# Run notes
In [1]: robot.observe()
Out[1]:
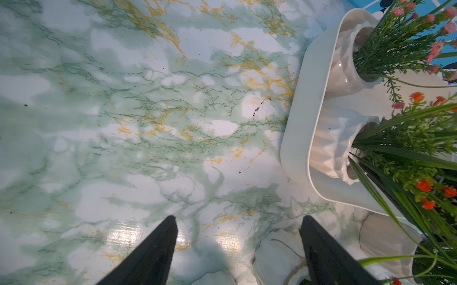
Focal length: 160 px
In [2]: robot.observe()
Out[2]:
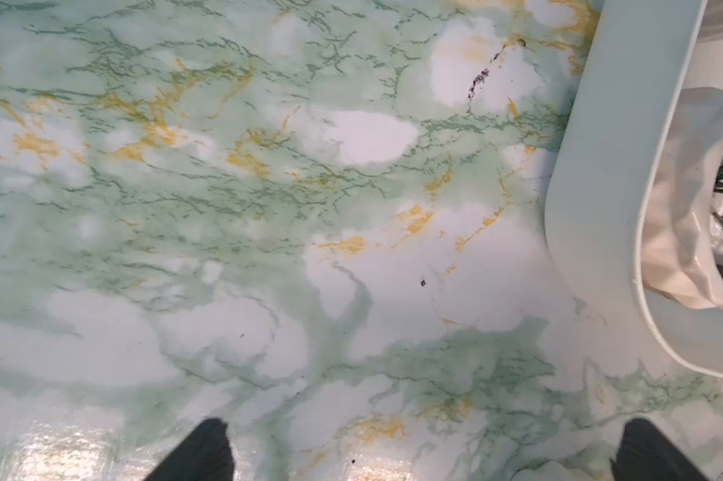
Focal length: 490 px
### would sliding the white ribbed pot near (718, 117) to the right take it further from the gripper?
Yes.

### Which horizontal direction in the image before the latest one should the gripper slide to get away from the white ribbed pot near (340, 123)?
left

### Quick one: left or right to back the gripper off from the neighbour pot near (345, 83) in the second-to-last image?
left

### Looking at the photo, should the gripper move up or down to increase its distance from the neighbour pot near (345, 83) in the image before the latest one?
down

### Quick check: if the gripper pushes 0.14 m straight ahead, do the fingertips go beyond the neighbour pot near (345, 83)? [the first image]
No.

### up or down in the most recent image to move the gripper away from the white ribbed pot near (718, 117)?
down

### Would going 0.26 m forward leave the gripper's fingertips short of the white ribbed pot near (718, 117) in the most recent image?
No.

